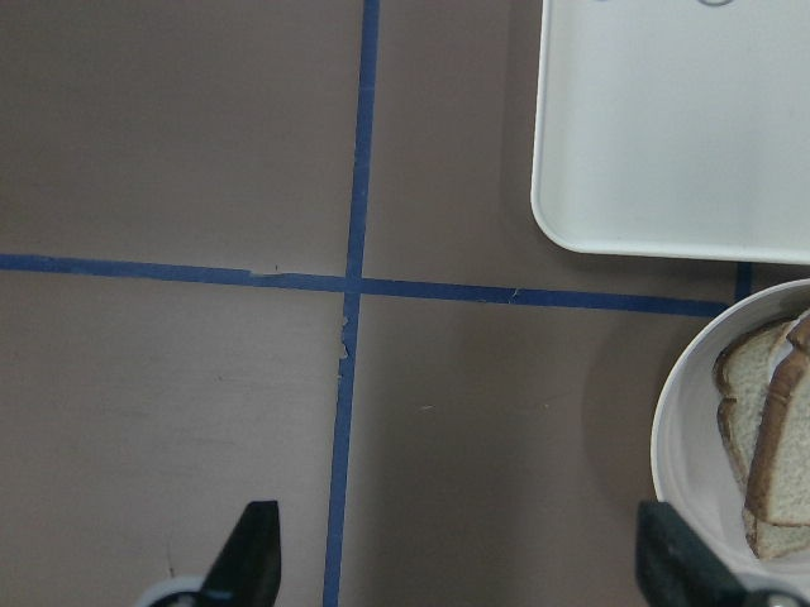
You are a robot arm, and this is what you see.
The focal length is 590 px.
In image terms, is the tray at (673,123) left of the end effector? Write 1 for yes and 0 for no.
0
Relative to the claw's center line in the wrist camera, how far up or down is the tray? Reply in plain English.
A correction of 14.5 cm up.
